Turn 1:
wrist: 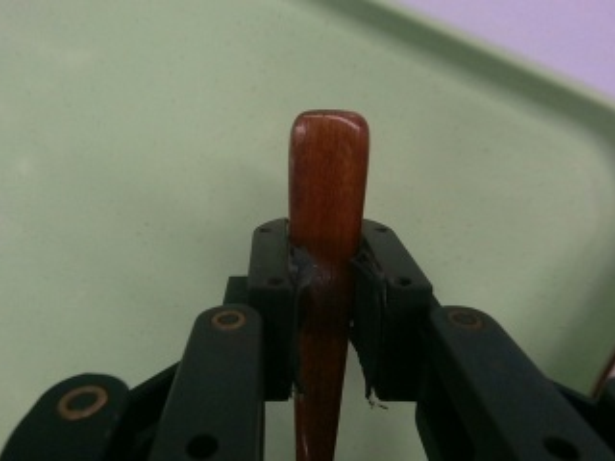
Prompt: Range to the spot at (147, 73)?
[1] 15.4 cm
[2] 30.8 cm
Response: 1

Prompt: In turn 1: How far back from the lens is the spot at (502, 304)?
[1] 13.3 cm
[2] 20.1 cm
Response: 1

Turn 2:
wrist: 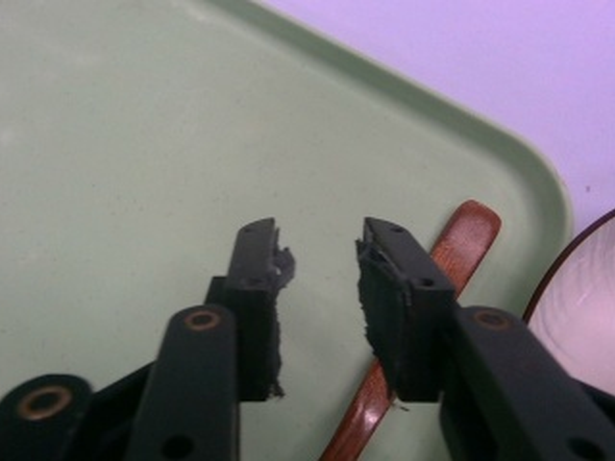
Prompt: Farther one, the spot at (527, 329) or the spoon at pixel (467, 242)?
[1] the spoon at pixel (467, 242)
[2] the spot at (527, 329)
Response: 1

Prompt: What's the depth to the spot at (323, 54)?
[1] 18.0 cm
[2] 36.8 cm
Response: 1

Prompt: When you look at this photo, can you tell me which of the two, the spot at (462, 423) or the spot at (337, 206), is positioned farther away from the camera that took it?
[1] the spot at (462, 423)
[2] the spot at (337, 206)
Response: 2

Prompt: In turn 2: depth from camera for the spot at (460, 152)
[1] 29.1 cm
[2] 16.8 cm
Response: 2

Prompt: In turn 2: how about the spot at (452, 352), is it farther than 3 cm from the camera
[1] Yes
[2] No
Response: 1

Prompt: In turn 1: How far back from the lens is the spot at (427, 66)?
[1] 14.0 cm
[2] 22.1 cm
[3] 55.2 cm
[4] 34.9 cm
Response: 1

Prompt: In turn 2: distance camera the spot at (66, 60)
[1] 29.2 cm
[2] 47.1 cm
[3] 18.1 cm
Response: 3

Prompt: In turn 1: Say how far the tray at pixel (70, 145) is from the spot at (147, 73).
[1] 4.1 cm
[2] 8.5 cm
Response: 1

